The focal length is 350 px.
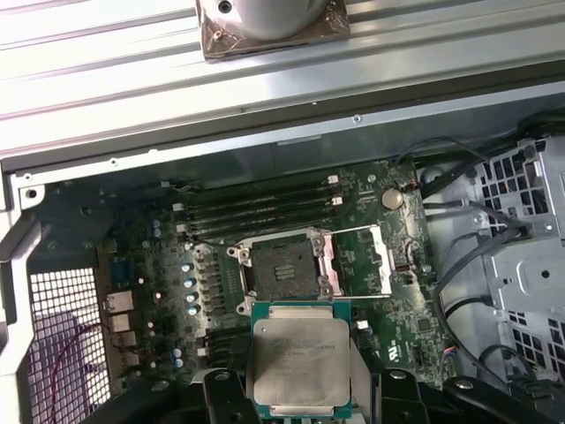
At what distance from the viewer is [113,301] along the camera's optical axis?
0.309m

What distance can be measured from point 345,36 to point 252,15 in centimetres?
10.2

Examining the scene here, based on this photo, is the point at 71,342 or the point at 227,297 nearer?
the point at 71,342

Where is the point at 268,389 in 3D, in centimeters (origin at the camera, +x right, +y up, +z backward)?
(-0.5, -7.7, -15.5)

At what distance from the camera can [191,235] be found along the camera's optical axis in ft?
1.098

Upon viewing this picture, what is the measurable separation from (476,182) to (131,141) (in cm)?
32.0

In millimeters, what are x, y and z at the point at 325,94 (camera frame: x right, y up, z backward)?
(48, 130, -374)

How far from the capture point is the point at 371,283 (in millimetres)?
334

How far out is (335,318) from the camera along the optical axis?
16.3cm

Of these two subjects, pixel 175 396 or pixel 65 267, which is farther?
pixel 65 267

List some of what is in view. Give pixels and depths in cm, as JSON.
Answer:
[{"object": "cpu cover", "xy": [362, 260], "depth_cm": 33.6}, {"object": "square socket", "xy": [282, 269], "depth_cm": 33.4}]

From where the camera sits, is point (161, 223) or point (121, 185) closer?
point (121, 185)

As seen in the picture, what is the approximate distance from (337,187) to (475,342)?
20.5cm

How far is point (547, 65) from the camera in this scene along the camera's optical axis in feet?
0.637

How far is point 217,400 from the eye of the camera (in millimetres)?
97

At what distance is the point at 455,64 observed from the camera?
37.0 cm

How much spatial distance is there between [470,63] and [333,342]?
35.5 cm

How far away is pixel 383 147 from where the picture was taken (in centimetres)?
30.2
